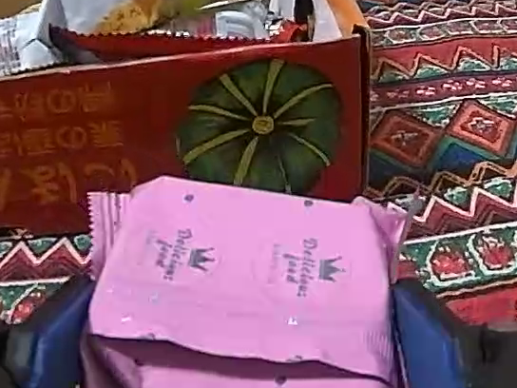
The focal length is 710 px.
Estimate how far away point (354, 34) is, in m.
0.239
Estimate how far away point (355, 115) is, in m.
0.248
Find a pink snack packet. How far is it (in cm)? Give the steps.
Pixel: (240, 311)
Edge pixels: (89, 309), (394, 344)
Apparent span = √((394 − 89)² + (344 − 309)²) = 307 px
Physical span ≈ 5.5 cm
Depth = focal length × physical span ÷ apparent span = 710 × 5.5 ÷ 307 = 12.7 cm
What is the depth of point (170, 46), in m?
0.235
